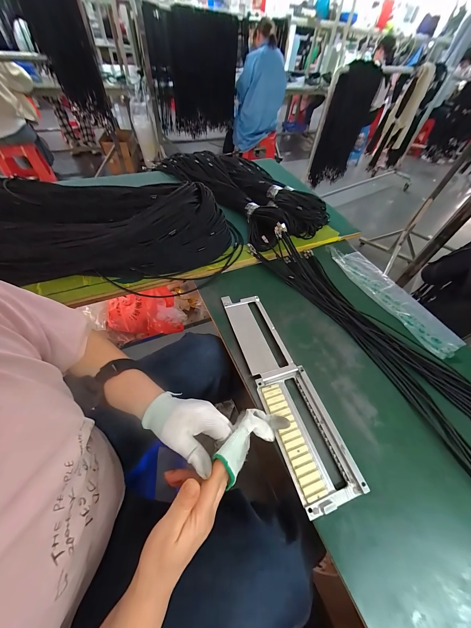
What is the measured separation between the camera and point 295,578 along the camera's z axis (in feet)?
0.969

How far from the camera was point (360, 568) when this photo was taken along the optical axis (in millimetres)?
290

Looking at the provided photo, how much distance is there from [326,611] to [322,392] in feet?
2.037

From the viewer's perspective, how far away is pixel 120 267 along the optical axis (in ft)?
1.762

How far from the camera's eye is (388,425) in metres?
0.398

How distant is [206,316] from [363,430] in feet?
2.115

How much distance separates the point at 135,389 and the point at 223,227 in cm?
44.1

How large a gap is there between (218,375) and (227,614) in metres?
0.322

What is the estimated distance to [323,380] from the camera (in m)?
0.432

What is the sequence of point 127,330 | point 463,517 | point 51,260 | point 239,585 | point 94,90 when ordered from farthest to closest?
1. point 94,90
2. point 127,330
3. point 51,260
4. point 463,517
5. point 239,585

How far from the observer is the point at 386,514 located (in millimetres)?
332

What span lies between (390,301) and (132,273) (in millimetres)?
643

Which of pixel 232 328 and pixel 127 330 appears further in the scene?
pixel 127 330

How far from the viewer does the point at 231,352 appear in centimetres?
46.1

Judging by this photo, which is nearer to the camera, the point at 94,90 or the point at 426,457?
the point at 426,457

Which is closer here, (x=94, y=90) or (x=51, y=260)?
(x=51, y=260)

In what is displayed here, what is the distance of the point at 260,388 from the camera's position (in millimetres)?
410

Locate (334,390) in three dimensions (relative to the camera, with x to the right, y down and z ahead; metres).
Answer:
(0.187, 0.145, 0.425)

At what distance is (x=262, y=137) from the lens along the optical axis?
7.560 feet

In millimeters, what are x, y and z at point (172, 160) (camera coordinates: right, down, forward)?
(-247, -598, 876)

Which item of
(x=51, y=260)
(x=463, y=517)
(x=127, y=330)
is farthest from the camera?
(x=127, y=330)

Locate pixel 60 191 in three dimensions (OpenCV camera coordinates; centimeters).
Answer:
(-50.6, -35.3, 65.0)

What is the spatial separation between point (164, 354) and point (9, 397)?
287 mm
